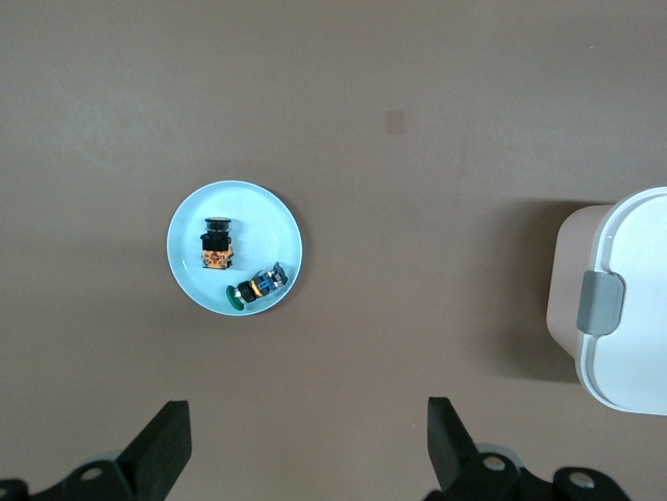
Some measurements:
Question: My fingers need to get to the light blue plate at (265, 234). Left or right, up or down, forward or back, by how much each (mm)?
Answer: Should be 88 millimetres left, 56 millimetres up and 396 millimetres forward.

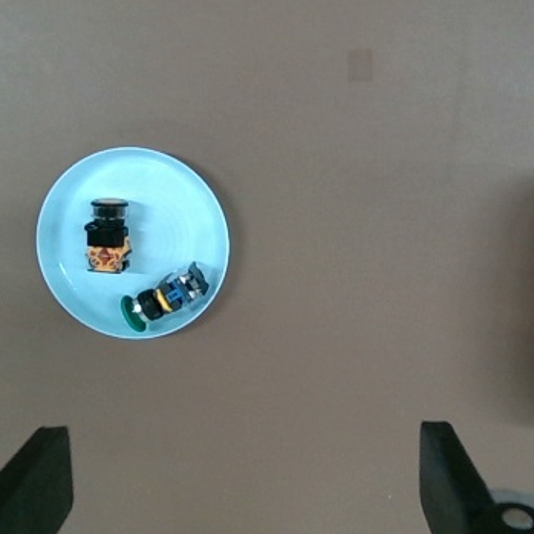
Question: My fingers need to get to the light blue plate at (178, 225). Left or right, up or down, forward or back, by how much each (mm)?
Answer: Should be 94 millimetres left, 14 millimetres up and 410 millimetres forward.

